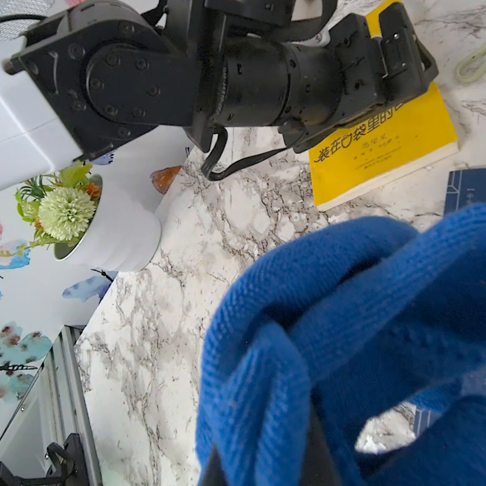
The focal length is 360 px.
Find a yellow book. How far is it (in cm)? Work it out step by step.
Location: (371, 152)
Opposite edges: (312, 178), (448, 115)
Size in pixels = √((448 - 312)² + (178 - 115)²) = 150 px
True size ≈ 13.9 cm
Depth = focal length × true size / size in pixels = 360 × 13.9 / 150 = 33.4 cm
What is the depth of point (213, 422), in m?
0.07
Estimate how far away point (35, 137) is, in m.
0.17
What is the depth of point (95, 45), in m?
0.16
